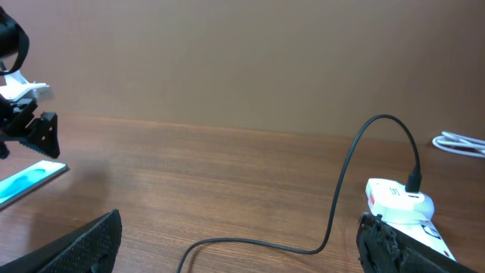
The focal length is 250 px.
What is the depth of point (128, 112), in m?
0.71
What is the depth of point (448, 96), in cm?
51.6
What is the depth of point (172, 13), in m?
0.56
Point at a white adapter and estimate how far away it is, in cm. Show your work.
Location: (405, 208)
Edge pixels: (395, 223), (402, 185)
Apparent size = sqrt((402 - 395)^2 + (223 - 185)^2) = 39 px
Actual size ≈ 5.1 cm
Distance = focal length * actual size / apparent size = 250 * 5.1 / 39 = 32.7 cm
